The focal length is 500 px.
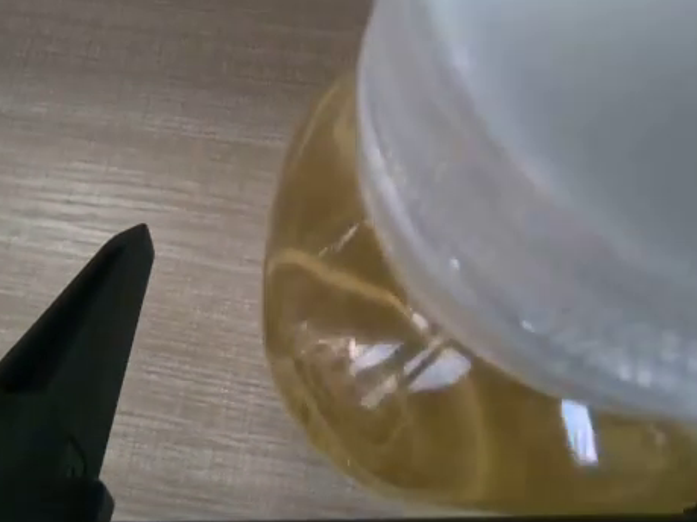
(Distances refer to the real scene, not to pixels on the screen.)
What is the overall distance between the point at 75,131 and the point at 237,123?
59 millimetres

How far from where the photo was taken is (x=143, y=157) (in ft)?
0.565

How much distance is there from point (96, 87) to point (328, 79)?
0.287 ft

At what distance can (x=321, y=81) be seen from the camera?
0.189 m

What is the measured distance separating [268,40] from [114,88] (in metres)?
0.061

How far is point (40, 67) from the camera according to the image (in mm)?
180

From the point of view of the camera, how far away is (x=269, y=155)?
0.180 metres

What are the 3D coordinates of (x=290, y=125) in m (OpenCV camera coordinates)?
(-0.021, -0.050, 0.183)

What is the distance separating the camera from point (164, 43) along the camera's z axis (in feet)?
0.611

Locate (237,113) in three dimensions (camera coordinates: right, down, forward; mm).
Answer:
(-41, -55, 180)

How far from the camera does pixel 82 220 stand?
0.164 m

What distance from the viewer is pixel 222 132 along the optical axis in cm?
17.8

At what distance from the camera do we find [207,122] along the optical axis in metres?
0.178

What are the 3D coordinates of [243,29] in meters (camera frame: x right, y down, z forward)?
(-0.041, -0.090, 0.190)

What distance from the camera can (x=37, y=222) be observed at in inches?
6.40
